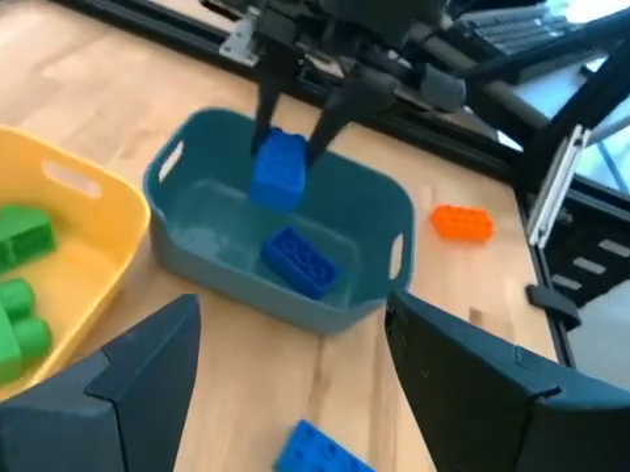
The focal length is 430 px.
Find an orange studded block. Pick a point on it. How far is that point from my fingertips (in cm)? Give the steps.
Where the fingertips would meet: pixel (293, 314), depth ≈ 11.0 cm
Orange studded block: pixel (462, 223), depth ≈ 47.3 cm
Forward = object depth - fingertip depth = 47.3 - 11.0 = 36.3 cm
Right of the fingertips ≈ 22.3 cm
Down from the fingertips ≈ -3.7 cm
Straight-line distance = sqrt(forward^2 + right^2 + down^2) = sqrt(36.3^2 + 22.3^2 + (-3.7)^2) = 42.8 cm
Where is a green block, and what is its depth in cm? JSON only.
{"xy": [9, 333], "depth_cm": 25.3}
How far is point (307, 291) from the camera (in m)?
0.355
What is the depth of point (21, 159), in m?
0.299
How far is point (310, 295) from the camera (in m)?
0.356
